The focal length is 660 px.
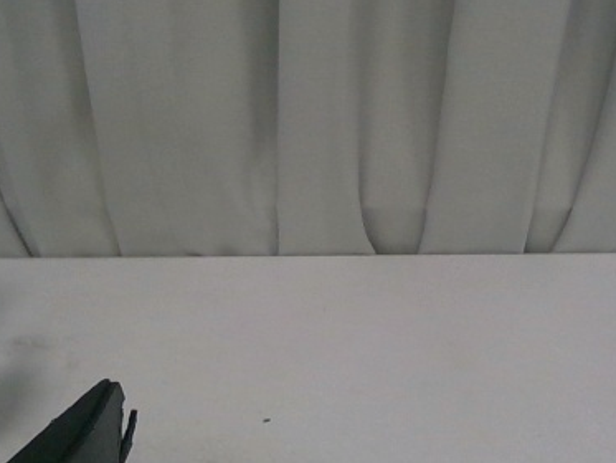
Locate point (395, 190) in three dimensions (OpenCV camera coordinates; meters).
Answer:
(0.074, -0.034, 0.561)

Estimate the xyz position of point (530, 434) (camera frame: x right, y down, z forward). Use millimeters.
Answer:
(145, 132, 425)

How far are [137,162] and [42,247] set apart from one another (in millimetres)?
144

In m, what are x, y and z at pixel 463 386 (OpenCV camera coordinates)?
(0.110, 0.110, 0.466)

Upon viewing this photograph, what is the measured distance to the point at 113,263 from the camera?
606 millimetres

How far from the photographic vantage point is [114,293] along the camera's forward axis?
565mm

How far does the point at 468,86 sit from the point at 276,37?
0.479 ft

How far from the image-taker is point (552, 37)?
464 mm

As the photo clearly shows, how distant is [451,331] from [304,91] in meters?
0.217

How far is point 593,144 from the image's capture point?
1.748 ft

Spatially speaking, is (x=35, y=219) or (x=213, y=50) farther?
(x=35, y=219)

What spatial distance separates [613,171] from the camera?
54.1cm

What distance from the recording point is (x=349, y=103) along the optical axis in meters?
0.497

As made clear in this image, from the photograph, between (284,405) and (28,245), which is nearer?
(284,405)

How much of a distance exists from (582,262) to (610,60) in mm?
189

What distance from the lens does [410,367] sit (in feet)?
1.580

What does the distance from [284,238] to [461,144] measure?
17.6 cm

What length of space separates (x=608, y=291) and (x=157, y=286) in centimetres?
38.8

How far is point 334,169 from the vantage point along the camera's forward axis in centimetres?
53.6

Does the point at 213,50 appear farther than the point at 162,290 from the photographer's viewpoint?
No

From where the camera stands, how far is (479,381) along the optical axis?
46.9cm
